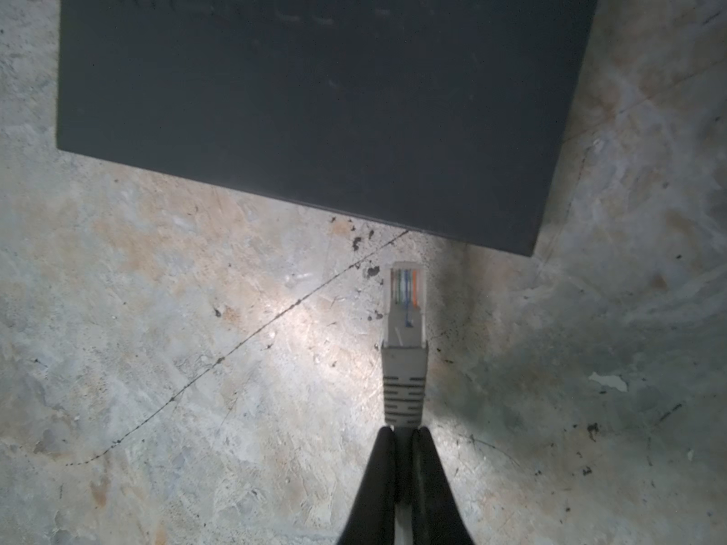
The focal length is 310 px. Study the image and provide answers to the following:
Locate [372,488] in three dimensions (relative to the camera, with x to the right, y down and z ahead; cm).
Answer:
(0.3, 4.5, 6.9)

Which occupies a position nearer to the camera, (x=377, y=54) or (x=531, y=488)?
(x=377, y=54)

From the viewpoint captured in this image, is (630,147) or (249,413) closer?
(630,147)

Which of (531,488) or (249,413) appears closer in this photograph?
(531,488)

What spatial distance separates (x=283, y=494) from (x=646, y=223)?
0.166 meters

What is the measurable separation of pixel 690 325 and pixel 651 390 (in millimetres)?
22

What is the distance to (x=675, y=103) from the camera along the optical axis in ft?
0.251

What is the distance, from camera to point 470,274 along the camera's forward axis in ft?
0.332

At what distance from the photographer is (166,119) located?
103 mm

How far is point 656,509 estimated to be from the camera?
9.0 centimetres

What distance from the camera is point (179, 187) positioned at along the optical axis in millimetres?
136

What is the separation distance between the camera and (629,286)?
0.085 meters

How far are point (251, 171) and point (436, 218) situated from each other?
5.6 cm

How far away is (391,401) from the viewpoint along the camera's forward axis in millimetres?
89

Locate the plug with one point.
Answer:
(405, 307)

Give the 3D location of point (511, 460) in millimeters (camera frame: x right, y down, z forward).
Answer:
(53, 62, 104)

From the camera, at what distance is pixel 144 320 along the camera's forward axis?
151 millimetres

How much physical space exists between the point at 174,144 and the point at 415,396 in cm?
10.3
